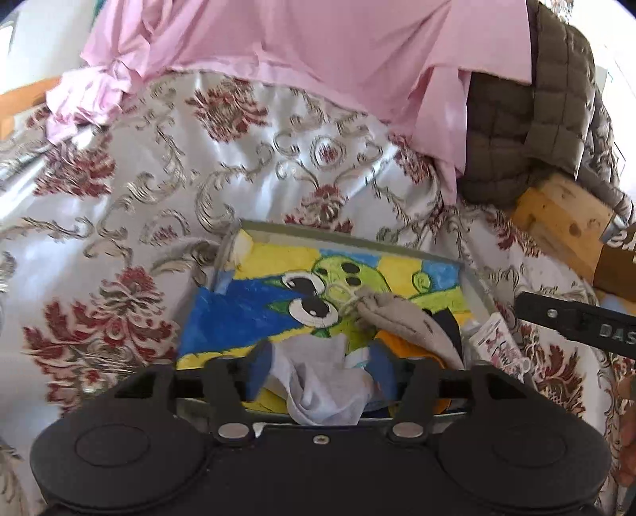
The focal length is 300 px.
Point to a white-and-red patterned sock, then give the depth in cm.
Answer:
(497,341), 25.2 cm

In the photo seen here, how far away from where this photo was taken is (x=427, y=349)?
0.650 feet

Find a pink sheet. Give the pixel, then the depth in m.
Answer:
(318, 52), 0.655 m

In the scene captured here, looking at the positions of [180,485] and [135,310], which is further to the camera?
[135,310]

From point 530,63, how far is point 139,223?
0.831 metres

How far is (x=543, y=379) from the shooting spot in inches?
10.46

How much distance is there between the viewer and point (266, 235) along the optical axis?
0.381m

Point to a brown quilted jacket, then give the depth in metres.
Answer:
(537, 119), 0.455 metres

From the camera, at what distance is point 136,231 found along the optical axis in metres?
0.309

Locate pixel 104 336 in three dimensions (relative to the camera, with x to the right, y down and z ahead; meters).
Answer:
(-0.188, 0.054, 0.203)

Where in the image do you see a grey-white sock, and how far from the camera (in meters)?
(326,393), 0.192 meters

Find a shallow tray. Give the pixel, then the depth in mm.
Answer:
(350, 234), 441 mm

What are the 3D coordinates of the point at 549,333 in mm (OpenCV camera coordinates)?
(336, 88, 338)

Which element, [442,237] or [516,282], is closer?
[516,282]

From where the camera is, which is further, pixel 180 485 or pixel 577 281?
pixel 577 281

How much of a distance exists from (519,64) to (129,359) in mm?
857

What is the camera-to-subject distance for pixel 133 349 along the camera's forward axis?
208 millimetres

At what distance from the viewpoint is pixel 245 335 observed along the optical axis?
10.65 inches

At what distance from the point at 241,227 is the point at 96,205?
0.205 m

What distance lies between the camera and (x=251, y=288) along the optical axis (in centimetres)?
32.4

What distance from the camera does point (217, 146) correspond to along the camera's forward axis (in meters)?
0.400

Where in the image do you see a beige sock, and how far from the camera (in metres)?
(402, 318), 0.214 metres

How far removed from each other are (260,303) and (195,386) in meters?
0.230
